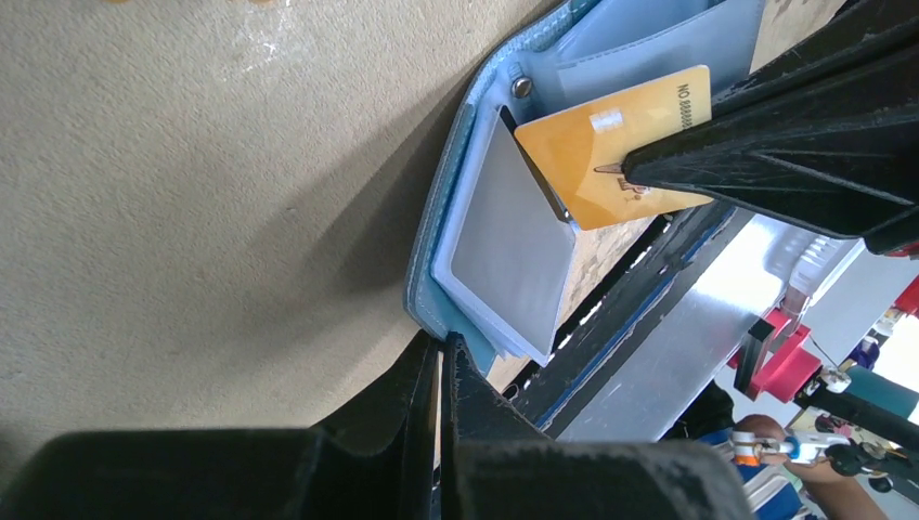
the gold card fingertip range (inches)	3.0
